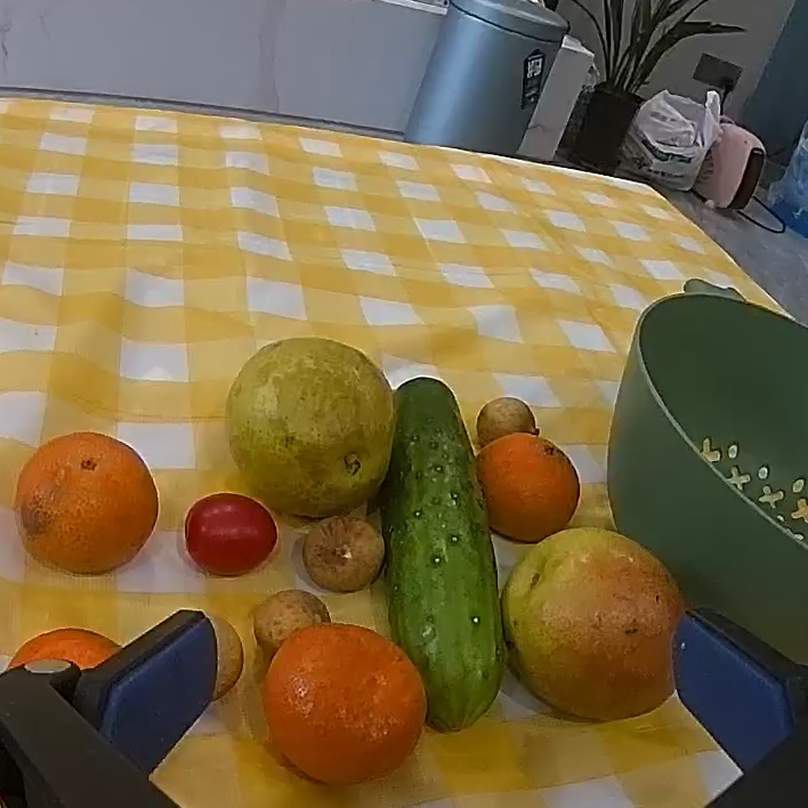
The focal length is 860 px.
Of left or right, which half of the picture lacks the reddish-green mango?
Left

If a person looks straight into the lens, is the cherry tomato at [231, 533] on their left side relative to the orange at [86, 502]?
Yes

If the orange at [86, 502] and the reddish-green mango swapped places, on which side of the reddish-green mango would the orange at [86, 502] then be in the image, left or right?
Right

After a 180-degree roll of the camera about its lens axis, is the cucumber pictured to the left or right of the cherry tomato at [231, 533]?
Left

